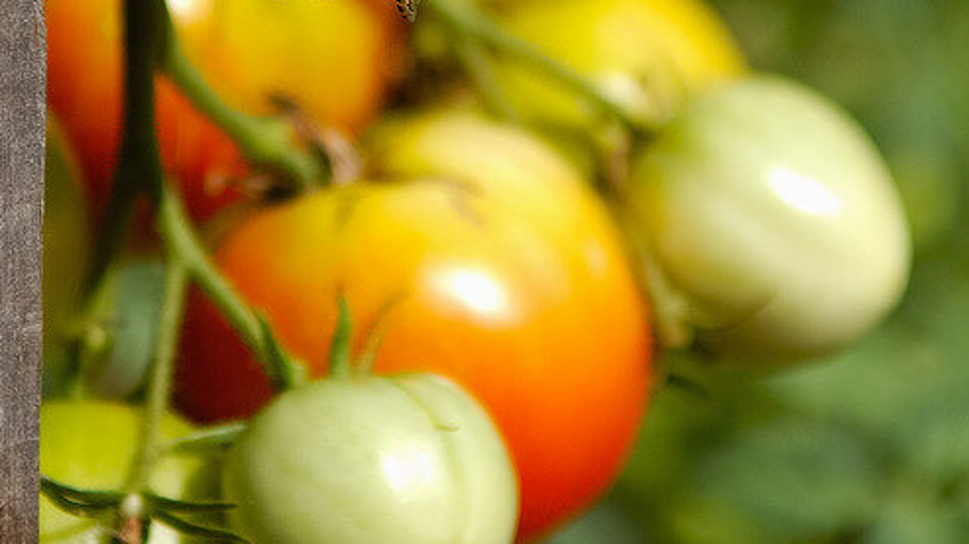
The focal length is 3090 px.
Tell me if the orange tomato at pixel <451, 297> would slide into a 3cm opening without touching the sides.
No.
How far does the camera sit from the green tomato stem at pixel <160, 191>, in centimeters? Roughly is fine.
44cm.
